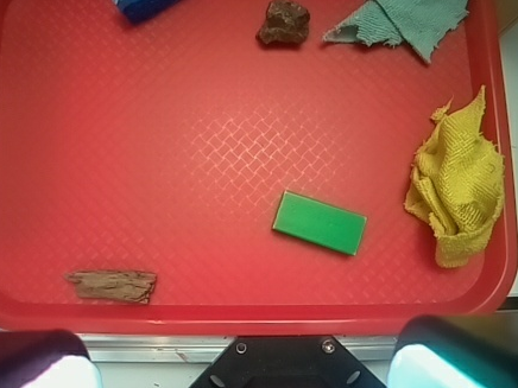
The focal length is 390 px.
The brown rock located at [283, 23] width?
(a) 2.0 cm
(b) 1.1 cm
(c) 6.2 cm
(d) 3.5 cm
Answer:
(d) 3.5 cm
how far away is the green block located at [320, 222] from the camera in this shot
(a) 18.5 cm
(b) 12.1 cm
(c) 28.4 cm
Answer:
(c) 28.4 cm
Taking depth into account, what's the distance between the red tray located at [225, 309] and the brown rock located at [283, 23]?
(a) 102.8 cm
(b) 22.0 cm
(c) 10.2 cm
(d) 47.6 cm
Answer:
(b) 22.0 cm
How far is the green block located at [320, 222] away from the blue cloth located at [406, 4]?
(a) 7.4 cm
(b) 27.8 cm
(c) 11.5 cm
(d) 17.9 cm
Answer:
(d) 17.9 cm
